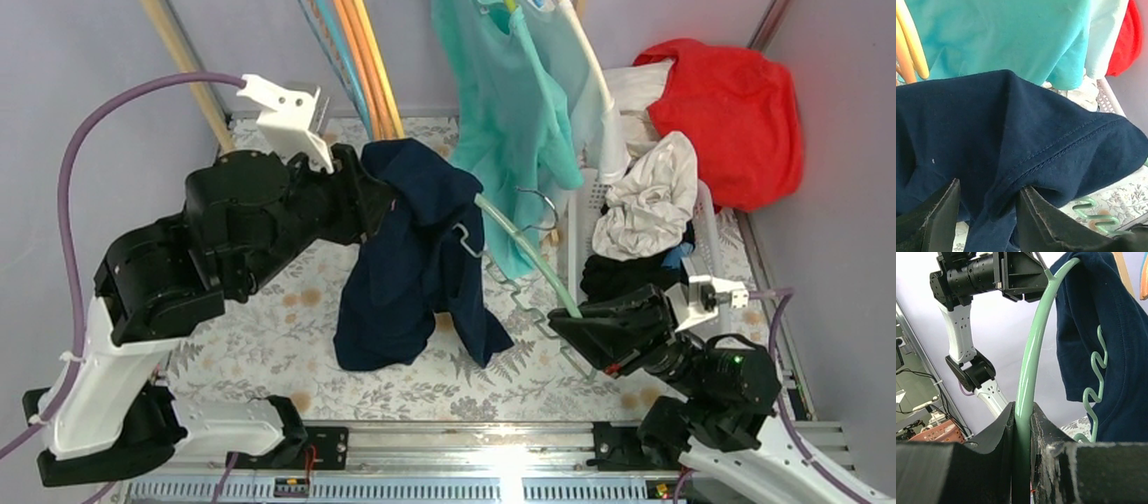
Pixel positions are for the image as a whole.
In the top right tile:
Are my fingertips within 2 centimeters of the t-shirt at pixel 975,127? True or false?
false
